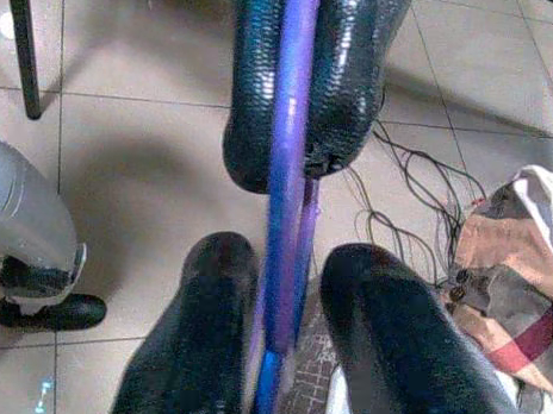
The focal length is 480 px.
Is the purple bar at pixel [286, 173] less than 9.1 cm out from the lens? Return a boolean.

true

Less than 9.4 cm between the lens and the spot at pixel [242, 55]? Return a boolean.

true

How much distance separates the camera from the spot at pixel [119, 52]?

It's roughly 109.8 cm from the lens.

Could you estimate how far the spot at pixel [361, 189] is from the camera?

Maybe 115.4 cm.

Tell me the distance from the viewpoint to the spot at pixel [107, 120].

About 100.7 cm from the camera.

